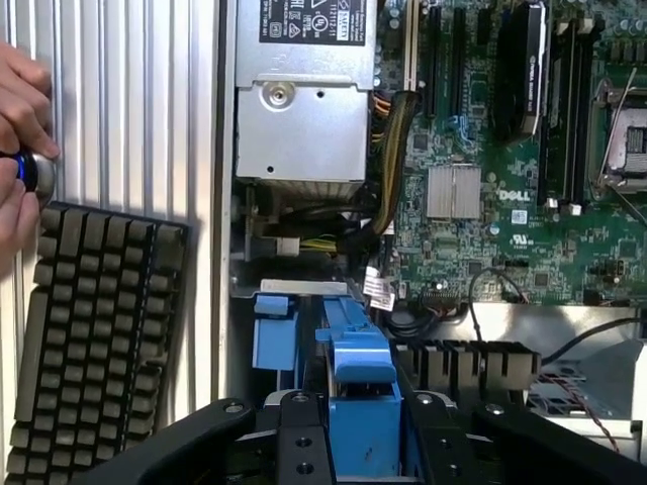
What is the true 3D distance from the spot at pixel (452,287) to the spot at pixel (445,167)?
10.3 cm
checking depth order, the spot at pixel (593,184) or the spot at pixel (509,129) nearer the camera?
the spot at pixel (509,129)
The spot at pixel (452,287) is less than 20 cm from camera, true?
no
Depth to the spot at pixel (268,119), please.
19.2 cm
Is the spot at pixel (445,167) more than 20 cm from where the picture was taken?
yes
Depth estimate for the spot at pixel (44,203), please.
35.4 cm
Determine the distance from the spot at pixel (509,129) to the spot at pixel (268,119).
19.0 cm
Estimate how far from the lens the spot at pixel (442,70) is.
33.3 cm
